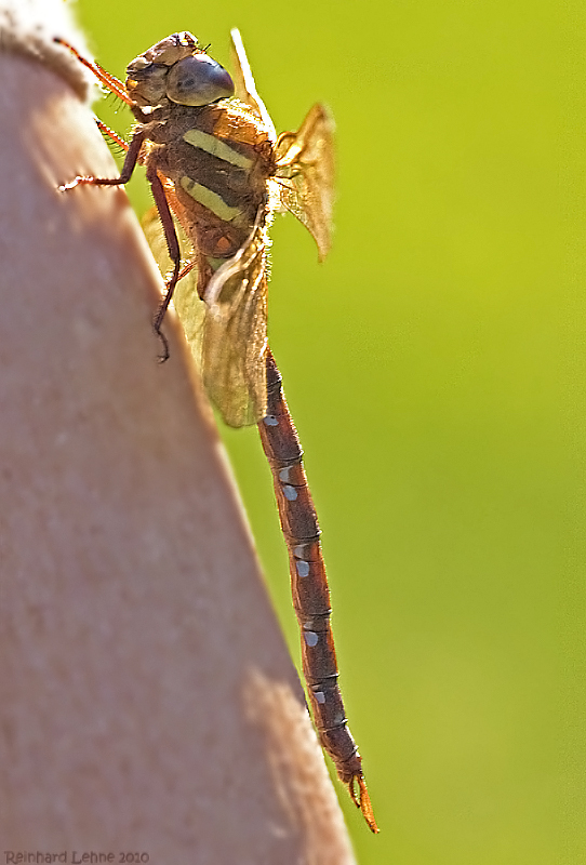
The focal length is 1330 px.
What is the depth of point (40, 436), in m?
0.084
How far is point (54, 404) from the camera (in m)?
0.085
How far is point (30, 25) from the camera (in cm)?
8.7
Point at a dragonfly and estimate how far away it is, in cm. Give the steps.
Location: (228, 289)
Opposite edges: (185, 35), (374, 829)
Size in the image = sqrt((374 - 185)^2 + (829 - 35)^2) = 816 px
Physical size: about 7.1 cm
Depth = focal length * physical size / size in the image = 1330 * 7.1 / 816 = 11.6 cm
